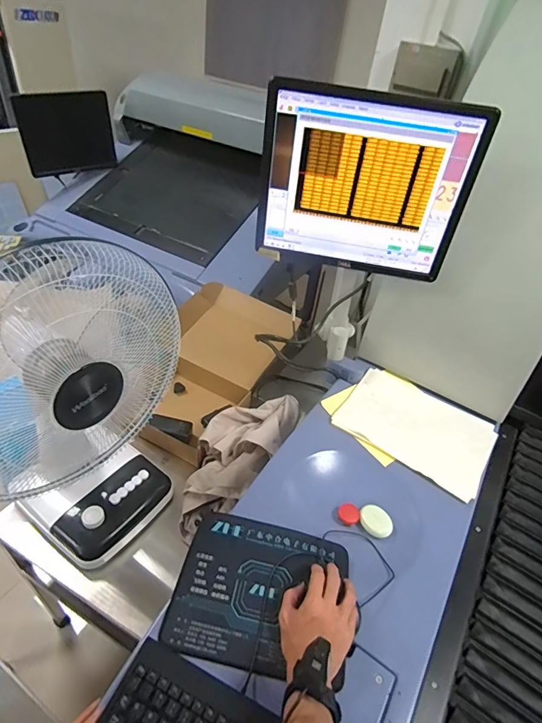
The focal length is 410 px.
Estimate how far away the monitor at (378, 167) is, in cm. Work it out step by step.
Edge pixels: (262, 151), (475, 182)
Real size ~ 39.4 cm
Size in the image = sqrt((475 - 262)**2 + (182 - 151)**2) = 215 px
Distance = focal length * real size / size in the image = 410 * 39.4 / 215 = 75.1 cm
